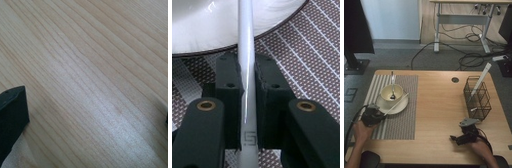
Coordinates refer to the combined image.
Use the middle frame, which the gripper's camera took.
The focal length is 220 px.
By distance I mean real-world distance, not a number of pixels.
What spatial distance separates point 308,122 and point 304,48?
0.275 feet

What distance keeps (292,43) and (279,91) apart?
0.228ft

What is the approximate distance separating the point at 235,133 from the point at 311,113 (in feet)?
0.098

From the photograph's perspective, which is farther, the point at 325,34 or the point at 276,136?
the point at 325,34

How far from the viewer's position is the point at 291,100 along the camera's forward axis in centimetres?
8.0

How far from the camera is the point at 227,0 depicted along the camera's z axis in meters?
0.136

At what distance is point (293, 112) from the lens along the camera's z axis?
0.074m

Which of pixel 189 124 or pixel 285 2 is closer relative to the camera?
pixel 189 124

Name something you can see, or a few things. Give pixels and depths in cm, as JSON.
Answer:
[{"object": "plastic-looking chopstick", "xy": [245, 45], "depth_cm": 10.5}]

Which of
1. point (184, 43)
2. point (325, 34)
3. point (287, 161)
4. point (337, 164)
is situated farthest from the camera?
point (325, 34)

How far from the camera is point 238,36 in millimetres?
108

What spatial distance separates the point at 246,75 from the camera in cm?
10.1

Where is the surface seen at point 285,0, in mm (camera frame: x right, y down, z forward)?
(17, -49, 132)

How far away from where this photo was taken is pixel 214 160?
5.4 cm

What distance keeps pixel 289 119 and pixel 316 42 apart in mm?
86

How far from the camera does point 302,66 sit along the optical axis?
140 mm

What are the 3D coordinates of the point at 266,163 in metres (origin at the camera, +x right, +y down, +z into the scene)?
(0.005, 0.041, 0.117)

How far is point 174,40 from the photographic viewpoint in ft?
0.376
